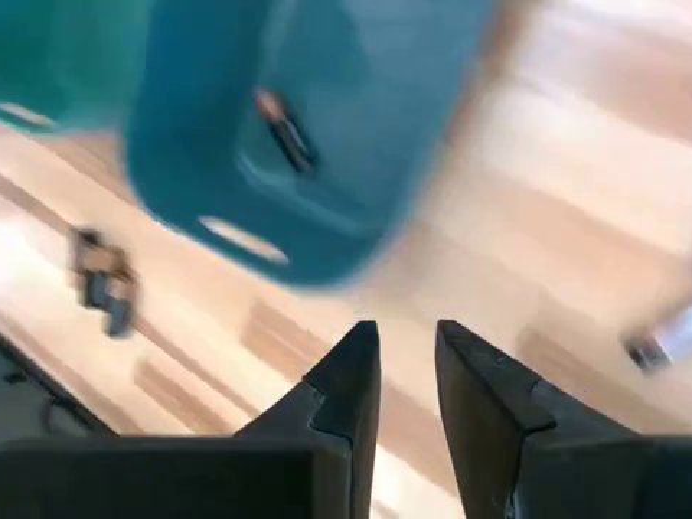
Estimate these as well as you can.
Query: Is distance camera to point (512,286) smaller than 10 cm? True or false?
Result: false
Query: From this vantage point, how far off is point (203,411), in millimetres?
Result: 347
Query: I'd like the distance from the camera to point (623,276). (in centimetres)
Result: 21.9
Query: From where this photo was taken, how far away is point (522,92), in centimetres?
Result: 22.7
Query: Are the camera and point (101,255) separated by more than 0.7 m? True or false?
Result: false
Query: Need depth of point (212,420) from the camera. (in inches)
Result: 13.6
